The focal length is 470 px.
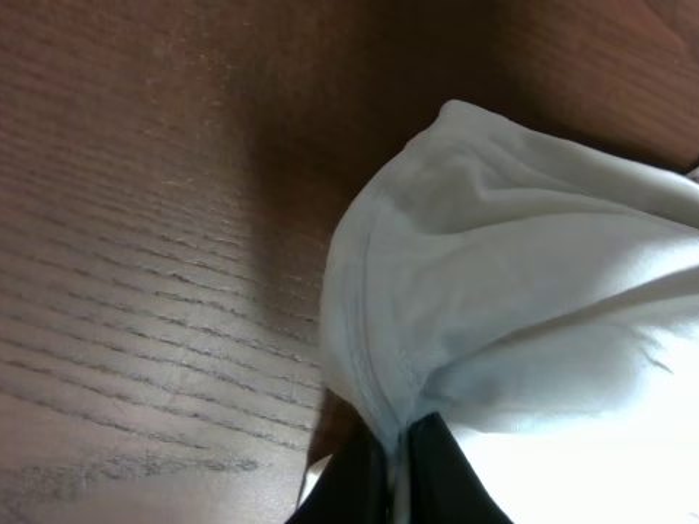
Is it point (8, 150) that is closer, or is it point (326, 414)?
point (8, 150)

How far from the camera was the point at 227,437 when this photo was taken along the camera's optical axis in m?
0.162

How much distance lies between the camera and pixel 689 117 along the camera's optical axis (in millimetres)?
161

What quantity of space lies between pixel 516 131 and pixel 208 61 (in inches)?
3.79

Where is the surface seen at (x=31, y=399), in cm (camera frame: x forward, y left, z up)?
(15.3, 9.6, -4.2)

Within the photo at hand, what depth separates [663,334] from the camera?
0.487 ft

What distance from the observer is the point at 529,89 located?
15.3 centimetres

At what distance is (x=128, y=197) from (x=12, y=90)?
4.0cm

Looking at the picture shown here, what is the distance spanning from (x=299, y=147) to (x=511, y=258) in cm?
7.5

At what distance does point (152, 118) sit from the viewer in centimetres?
14.3

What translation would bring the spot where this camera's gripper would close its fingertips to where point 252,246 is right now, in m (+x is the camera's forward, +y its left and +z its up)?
(0.058, 0.039, 0.039)

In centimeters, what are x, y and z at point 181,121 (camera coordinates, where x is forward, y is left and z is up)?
(14.4, 4.9, 4.1)

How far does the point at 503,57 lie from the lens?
15.1cm

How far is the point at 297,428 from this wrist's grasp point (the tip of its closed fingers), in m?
0.078

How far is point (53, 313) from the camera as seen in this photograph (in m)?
0.150

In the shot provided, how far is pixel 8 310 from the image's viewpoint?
14.8 centimetres

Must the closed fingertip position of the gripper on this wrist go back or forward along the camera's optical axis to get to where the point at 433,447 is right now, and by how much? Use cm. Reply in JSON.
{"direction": "back", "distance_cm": 2.2}

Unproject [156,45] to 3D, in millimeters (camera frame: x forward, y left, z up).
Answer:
(140, 55, 62)

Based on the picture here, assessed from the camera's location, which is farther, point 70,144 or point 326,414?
point 326,414

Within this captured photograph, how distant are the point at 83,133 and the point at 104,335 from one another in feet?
0.197

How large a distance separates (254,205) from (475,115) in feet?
0.248

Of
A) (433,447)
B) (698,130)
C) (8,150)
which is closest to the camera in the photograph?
(433,447)

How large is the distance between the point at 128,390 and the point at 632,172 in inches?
7.09

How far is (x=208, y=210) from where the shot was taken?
150 millimetres

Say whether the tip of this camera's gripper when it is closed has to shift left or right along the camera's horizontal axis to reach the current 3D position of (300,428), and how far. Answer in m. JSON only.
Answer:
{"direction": "left", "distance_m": 0.025}

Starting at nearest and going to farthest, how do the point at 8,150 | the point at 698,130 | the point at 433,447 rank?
the point at 433,447 < the point at 8,150 < the point at 698,130

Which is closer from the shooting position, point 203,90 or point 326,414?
point 203,90
